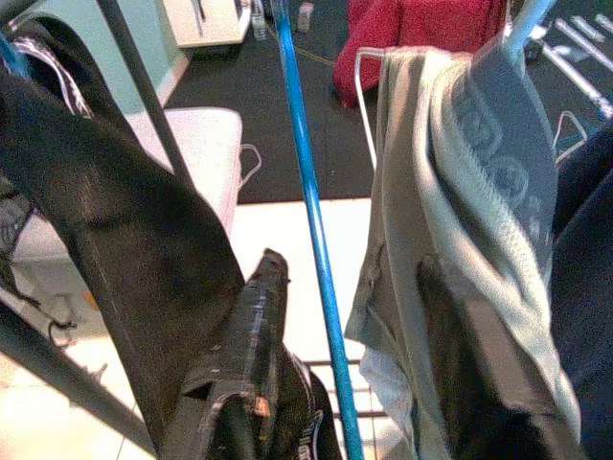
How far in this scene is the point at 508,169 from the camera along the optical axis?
0.122 meters

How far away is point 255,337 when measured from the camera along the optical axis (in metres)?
0.073

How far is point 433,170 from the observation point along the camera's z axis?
0.441ft

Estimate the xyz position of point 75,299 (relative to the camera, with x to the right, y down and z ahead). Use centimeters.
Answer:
(-50.5, 15.5, 83.8)

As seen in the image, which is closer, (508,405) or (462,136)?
(508,405)

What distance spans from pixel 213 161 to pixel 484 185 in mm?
817

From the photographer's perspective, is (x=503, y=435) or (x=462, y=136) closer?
(x=503, y=435)

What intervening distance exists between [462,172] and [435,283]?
49 millimetres

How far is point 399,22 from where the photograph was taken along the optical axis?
124.2 cm

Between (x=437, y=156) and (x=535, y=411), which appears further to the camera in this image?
(x=437, y=156)

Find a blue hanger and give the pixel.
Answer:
(308, 201)

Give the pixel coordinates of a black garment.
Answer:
(145, 250)

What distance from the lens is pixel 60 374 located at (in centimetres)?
22.9

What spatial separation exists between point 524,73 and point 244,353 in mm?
113

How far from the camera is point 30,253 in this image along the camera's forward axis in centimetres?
74.2

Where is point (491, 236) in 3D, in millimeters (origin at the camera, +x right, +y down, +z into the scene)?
(54, 2, 113)

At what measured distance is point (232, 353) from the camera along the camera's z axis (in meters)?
0.069

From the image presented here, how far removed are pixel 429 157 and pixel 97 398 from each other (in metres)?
0.271

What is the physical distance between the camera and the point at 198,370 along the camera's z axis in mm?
66
